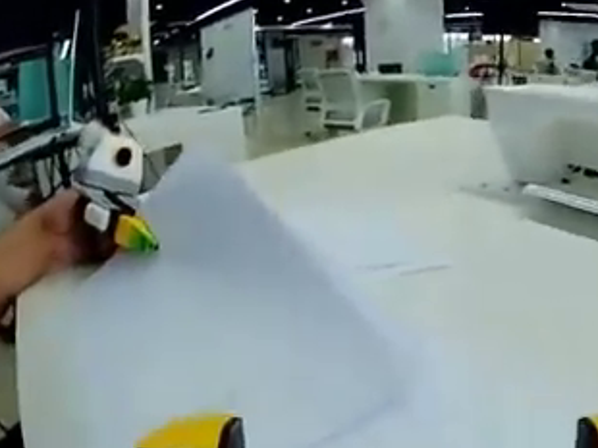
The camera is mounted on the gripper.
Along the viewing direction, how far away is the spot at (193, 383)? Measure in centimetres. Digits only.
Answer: 25.4
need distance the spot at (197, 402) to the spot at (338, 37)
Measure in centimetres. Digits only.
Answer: 598.7
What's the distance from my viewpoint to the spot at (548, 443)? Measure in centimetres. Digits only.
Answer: 15.7
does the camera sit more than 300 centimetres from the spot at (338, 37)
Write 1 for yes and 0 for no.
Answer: 1
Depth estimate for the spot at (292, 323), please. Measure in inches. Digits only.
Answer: 11.9
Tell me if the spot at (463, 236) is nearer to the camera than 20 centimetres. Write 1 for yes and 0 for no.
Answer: 0
